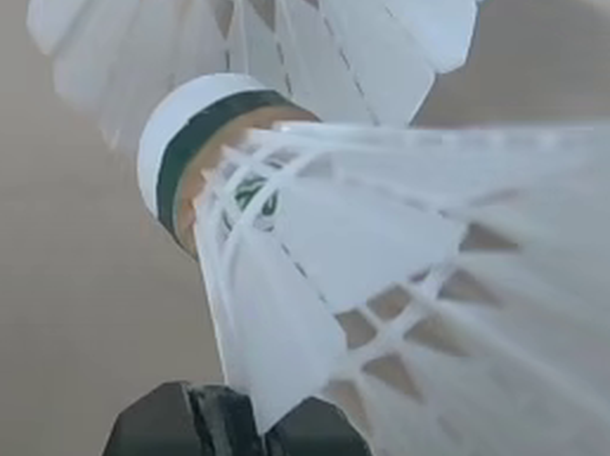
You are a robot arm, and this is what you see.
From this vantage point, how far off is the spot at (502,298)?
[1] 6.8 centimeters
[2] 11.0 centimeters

2

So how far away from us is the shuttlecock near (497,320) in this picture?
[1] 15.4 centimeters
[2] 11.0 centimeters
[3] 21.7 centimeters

2

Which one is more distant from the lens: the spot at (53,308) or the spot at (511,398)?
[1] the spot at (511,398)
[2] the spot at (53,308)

2

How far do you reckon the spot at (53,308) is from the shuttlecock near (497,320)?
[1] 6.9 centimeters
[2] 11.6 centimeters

1

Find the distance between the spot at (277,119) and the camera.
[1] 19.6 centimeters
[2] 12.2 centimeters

2

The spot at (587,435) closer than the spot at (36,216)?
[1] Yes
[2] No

1

